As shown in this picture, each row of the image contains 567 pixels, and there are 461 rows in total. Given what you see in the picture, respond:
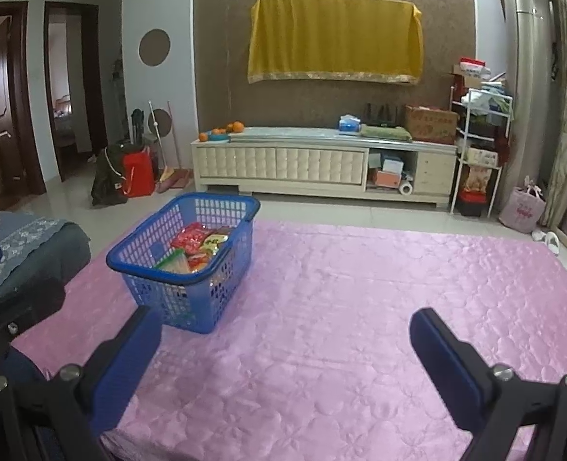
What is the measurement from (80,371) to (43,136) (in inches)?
125.51

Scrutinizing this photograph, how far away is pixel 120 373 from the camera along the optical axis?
0.075 metres

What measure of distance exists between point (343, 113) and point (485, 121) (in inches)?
37.16

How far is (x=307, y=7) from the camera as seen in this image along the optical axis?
147.2 cm

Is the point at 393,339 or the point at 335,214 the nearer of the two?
the point at 393,339

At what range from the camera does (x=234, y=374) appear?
354 millimetres

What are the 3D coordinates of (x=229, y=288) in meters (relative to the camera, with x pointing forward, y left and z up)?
(0.458, 0.085, -0.091)

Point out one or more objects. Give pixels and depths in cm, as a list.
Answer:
- blue basket (187,306): 37.6 cm

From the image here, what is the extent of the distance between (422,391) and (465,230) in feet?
4.819

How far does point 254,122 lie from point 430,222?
4.443ft

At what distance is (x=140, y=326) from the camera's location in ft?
0.302

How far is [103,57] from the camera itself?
251.7 centimetres

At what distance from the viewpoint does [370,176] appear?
5.776 ft

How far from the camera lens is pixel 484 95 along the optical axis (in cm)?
128.0

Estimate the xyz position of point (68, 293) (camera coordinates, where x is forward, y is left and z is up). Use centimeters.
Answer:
(46.7, 42.7, -12.9)

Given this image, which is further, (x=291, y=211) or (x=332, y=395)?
(x=291, y=211)

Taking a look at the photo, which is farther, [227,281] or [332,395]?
[227,281]

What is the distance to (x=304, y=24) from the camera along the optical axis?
5.031 feet
